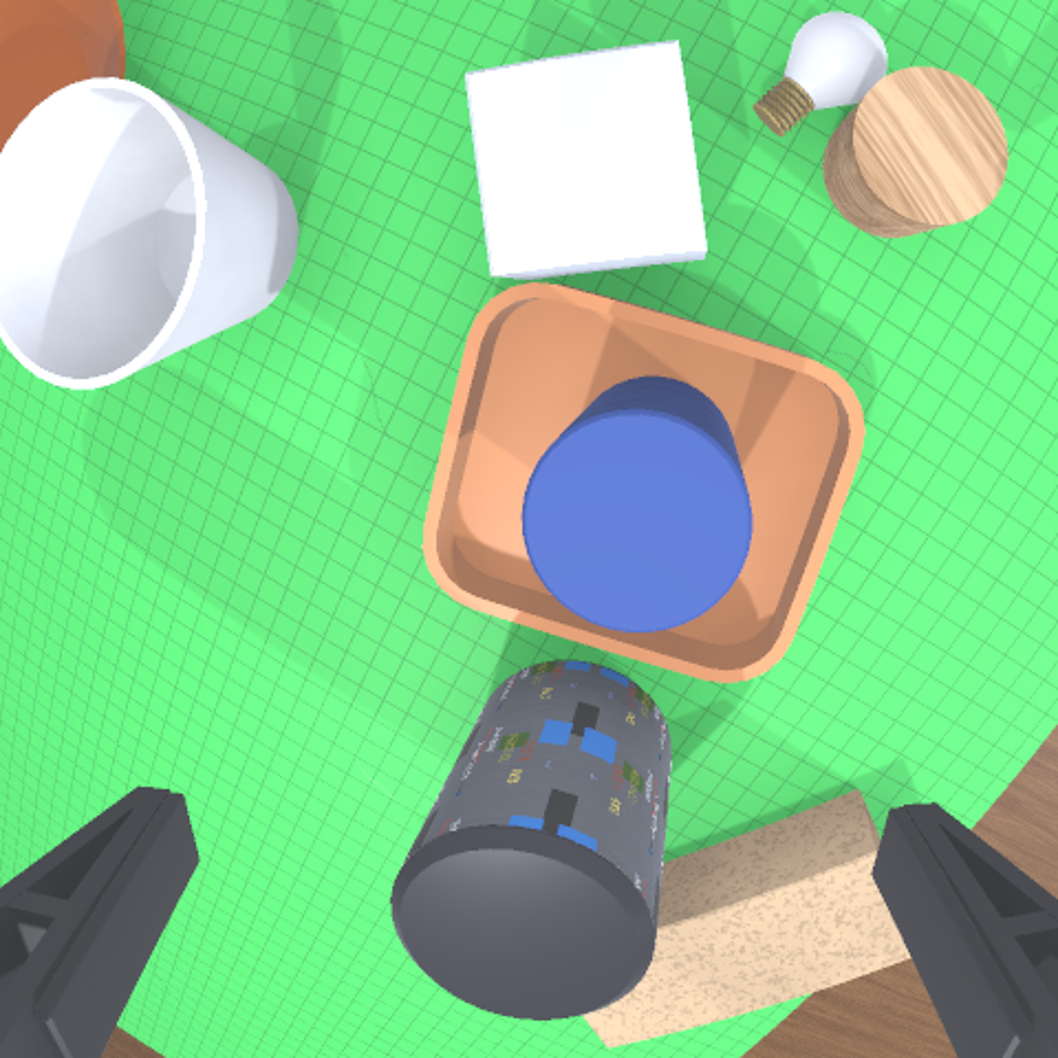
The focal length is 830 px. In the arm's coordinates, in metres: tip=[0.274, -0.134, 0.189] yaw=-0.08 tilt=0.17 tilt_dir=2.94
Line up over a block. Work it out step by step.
Block: at (587, 162)
Going straight down, the gripper lands at: (619, 567)
Error right in the image ≈ -0.015 m
Error up in the image ≈ 0.097 m
Image right, in the arm's axes = (cos(yaw), sin(yaw)) = (cos(-0.08), sin(-0.08)) = (0.997, -0.080)
Image up, in the arm's axes = (-sin(yaw), cos(yaw)) = (0.080, 0.997)
Move = error right * image right + error up * image up = -0.015 * (0.997, -0.080) + 0.097 * (0.080, 0.997) = (-0.007, 0.098) m
Target = tip + move = (0.274, -0.134) + (-0.007, 0.098) = (0.267, -0.036) m
Distance to move = sqrt((-0.007)^2 + 0.098^2) = 0.098 m
Lined up to begin with (within 0.02 m)? 0.098 >= 0.02, so no
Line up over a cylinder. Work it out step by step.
Cylinder: at (640, 508)
Going straight down, the gripper lands at: (619, 567)
Error right in the image ≈ 0.004 m
Error up in the image ≈ 0.014 m
Image right, in the arm's axes = (cos(yaw), sin(yaw)) = (cos(-0.08), sin(-0.08)) = (0.997, -0.080)
Image up, in the arm's axes = (-sin(yaw), cos(yaw)) = (0.080, 0.997)
Move = error right * image right + error up * image up = 0.004 * (0.997, -0.080) + 0.014 * (0.080, 0.997) = (0.005, 0.014) m
Target = tip + move = (0.274, -0.134) + (0.005, 0.014) = (0.279, -0.120) m
Distance to move = sqrt(0.005^2 + 0.014^2) = 0.015 m
Lined up to begin with (within 0.02 m)? 0.015 < 0.02, so yes
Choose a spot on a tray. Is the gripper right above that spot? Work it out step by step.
Tray: at (554, 382)
Going straight down, the gripper lands at: (619, 567)
Error right in the image ≈ -0.031 m
Error up in the image ≈ 0.034 m
Image right, in the arm's axes = (cos(yaw), sin(yaw)) = (cos(-0.08), sin(-0.08)) = (0.997, -0.080)
Image up, in the arm's axes = (-sin(yaw), cos(yaw)) = (0.080, 0.997)
Move = error right * image right + error up * image up = -0.031 * (0.997, -0.080) + 0.034 * (0.080, 0.997) = (-0.028, 0.036) m
Target = tip + move = (0.274, -0.134) + (-0.028, 0.036) = (0.246, -0.098) m
Distance to move = sqrt((-0.028)^2 + 0.036^2) = 0.046 m
Lined up (within 0.02 m)? 0.046 >= 0.02, so no
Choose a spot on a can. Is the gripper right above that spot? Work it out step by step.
Can: at (543, 847)
Going straight down, the gripper lands at: (619, 567)
Error right in the image ≈ -0.013 m
Error up in the image ≈ -0.067 m
Image right, in the arm's axes = (cos(yaw), sin(yaw)) = (cos(-0.08), sin(-0.08)) = (0.997, -0.080)
Image up, in the arm's axes = (-sin(yaw), cos(yaw)) = (0.080, 0.997)
Move = error right * image right + error up * image up = -0.013 * (0.997, -0.080) + (-0.067) * (0.080, 0.997) = (-0.018, -0.066) m
Target = tip + move = (0.274, -0.134) + (-0.018, -0.066) = (0.256, -0.200) m
Distance to move = sqrt((-0.018)^2 + (-0.066)^2) = 0.068 m
Lined up (within 0.02 m)? 0.068 >= 0.02, so no
